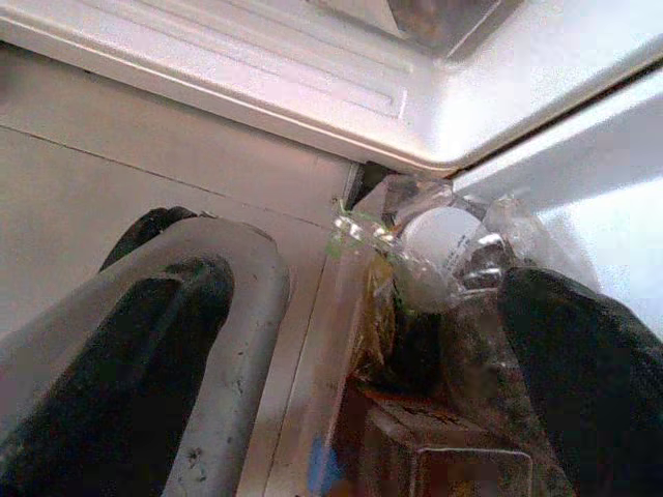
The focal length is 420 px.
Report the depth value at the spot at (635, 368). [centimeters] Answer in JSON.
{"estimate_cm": 6.2}

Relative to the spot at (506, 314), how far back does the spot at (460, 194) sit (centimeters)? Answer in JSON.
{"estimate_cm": 20.1}

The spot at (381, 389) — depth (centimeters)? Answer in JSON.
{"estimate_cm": 27.9}

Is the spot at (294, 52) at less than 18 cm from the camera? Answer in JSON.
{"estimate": false}

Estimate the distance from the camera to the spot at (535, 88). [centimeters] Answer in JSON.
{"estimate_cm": 22.5}

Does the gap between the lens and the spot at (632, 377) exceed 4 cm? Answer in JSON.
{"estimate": true}

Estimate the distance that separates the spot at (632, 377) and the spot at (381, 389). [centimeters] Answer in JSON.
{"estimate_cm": 23.1}

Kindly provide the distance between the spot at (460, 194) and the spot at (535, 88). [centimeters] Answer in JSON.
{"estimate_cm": 9.4}

